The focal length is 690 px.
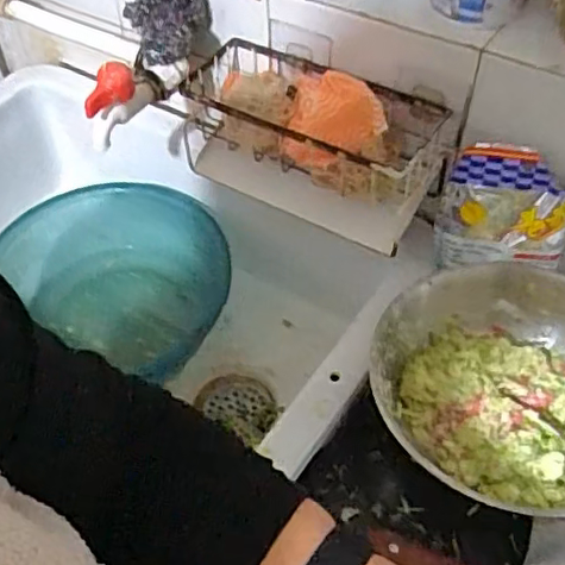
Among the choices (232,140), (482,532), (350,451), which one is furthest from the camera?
(232,140)

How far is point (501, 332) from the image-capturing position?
0.629m

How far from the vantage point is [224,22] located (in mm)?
678

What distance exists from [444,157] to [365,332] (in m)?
0.173

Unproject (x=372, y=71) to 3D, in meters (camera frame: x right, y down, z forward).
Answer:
(0.078, -0.184, 0.618)

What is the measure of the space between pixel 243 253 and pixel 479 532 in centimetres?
43.1

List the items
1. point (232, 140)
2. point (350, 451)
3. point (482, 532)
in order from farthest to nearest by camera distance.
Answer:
point (232, 140), point (350, 451), point (482, 532)

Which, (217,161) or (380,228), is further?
(217,161)

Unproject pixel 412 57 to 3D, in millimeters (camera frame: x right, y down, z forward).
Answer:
(107, -187, 590)

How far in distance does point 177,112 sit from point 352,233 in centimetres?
28.3

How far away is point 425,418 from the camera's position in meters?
0.587

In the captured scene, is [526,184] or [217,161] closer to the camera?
[526,184]

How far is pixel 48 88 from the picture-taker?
864 mm

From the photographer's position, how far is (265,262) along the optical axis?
842 millimetres

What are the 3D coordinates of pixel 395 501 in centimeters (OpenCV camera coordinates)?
(9.0, 17.6, 56.2)

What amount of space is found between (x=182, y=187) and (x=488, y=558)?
20.91 inches

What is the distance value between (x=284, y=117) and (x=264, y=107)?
26 millimetres

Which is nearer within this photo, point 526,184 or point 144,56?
point 526,184

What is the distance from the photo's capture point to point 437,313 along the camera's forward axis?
62.7cm

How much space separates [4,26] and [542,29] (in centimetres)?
68.6

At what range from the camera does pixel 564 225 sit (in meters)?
0.581

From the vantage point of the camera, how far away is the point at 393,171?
557 mm

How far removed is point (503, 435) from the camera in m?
0.551
